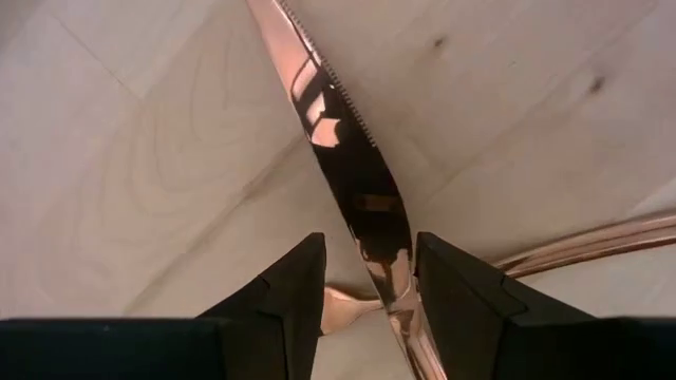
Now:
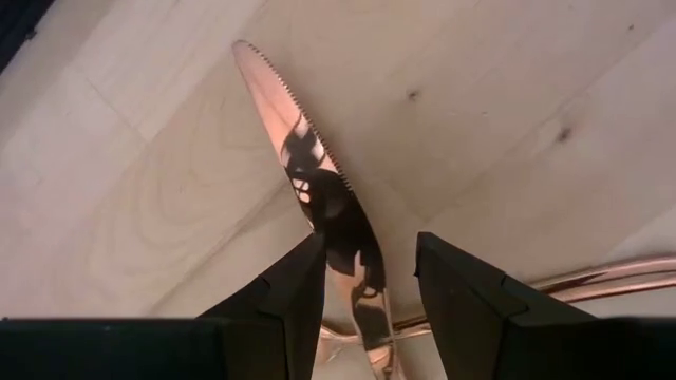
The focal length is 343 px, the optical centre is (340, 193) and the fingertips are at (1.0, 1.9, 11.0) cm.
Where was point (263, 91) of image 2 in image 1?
[277, 34]
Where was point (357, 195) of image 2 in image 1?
[380, 150]
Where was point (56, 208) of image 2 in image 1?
[38, 177]
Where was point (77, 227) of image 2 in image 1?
[63, 198]
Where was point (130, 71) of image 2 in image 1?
[115, 15]
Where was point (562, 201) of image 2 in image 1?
[590, 156]
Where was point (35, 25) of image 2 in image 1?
out of view
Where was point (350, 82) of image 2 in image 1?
[370, 27]
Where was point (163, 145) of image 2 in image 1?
[158, 101]
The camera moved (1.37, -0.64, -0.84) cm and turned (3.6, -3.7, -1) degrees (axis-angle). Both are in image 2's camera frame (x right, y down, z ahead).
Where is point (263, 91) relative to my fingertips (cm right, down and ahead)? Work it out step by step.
In image 1: (277, 34)
Lens distortion: small
Corrected for the turn = (277, 34) rotated by (-3.6, 3.7, 1) degrees = (304, 60)
Disparity in x = 304 - 263 = 41 px
Pixels from centre = 304 - 340 = -36 px
Depth = (focal length × move right - pixels from centre × move ahead) / disparity = (343 × 1.37 - (-36) × (-0.84)) / 41 = (469.91 - 30.24) / 41 = 439.67 / 41 = 10.7 cm
Right of the camera = (x - centre x) × depth / focal length = (263 - 340) × 10.7 / 343 = -2.4 cm
Down from the camera = (y - centre y) × depth / focal length = (91 - 193) × 10.7 / 343 = -3.2 cm
From the fingertips = (right, down, depth) - fingertips = (-2.4, -3.2, 10.7) - (1.0, 1.9, 11.0) = (-3.4, -5.1, -0.3) cm
Would closing now pinch that exact spot? no
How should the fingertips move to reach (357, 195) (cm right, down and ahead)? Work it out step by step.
In image 1: (380, 150)
Lens distortion: small
Corrected for the turn = (380, 150) rotated by (-3.6, 3.7, 1) degrees = (403, 172)
Disparity in x = 403 - 357 = 46 px
Pixels from centre = 403 - 340 = 63 px
Depth = (focal length × move right - pixels from centre × move ahead) / disparity = (343 × 1.37 - 63 × (-0.84)) / 46 = (469.91 - (-52.92)) / 46 = 522.83 / 46 = 11.4 cm
Right of the camera = (x - centre x) × depth / focal length = (357 - 340) × 11.4 / 343 = 0.6 cm
Down from the camera = (y - centre y) × depth / focal length = (195 - 193) × 11.4 / 343 = 0.1 cm
From the fingertips = (right, down, depth) - fingertips = (0.6, 0.1, 11.4) - (1.0, 1.9, 11.0) = (-0.4, -1.8, 0.4) cm
Would closing now pinch that exact spot? maybe
